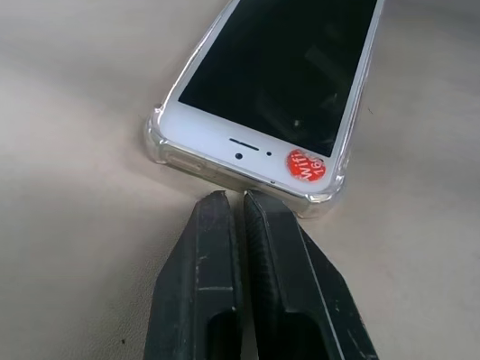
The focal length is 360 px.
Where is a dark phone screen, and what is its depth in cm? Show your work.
Pixel: (285, 60)
Endpoints: (221, 28), (353, 76)
Apparent span = √((353 - 221)² + (76 - 28)²) = 140 px
True span ≈ 4.9 cm
Distance from the camera = focal length · true span / apparent span = 360 · 4.9 / 140 = 12.6 cm
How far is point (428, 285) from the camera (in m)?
0.097
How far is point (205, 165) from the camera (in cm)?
10.3
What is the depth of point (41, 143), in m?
0.109
